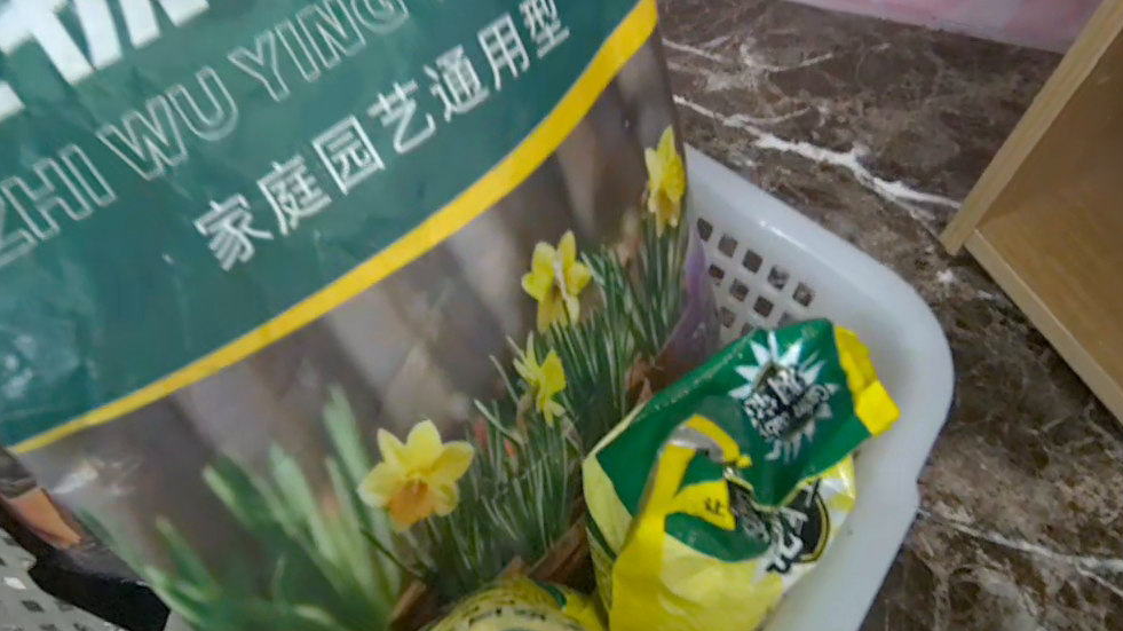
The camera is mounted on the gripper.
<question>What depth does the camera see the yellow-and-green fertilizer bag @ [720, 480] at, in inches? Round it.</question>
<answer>7 inches</answer>
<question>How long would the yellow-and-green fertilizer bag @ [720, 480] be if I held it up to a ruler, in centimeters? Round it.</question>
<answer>9 centimeters</answer>
